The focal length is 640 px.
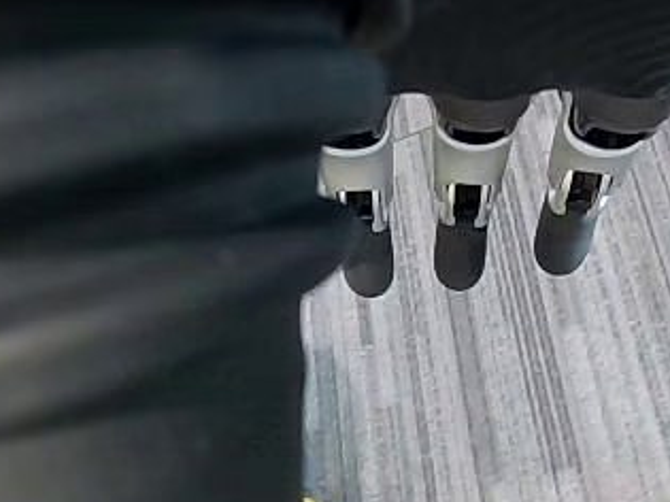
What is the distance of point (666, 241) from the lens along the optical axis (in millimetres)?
597

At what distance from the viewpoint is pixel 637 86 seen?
0.085 m

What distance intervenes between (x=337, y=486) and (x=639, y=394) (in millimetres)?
322

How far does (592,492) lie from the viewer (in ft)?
1.759

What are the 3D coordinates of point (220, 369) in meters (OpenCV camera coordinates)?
(-0.011, 0.011, 0.062)

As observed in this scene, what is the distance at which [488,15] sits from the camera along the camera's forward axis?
72mm

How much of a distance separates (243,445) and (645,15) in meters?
0.064

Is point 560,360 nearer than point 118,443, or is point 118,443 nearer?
point 118,443

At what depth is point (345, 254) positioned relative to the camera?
0.070m

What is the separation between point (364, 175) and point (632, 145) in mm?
52

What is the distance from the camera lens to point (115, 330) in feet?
0.185

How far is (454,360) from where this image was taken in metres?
0.659

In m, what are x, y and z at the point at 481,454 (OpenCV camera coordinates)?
(0.141, 0.198, 0.601)

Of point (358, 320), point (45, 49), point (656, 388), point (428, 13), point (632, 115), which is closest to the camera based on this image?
point (45, 49)

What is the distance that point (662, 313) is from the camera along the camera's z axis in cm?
57.0

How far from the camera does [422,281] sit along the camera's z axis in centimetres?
72.1

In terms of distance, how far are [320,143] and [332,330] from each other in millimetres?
699

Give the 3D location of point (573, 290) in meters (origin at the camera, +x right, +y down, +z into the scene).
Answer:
(0.240, 0.039, 0.625)

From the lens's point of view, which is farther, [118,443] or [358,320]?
[358,320]

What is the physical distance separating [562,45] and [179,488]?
6.5 centimetres

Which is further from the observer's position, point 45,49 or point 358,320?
point 358,320

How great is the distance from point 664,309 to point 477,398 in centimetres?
20.2

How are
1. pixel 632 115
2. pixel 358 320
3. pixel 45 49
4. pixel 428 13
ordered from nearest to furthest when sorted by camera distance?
pixel 45 49, pixel 428 13, pixel 632 115, pixel 358 320
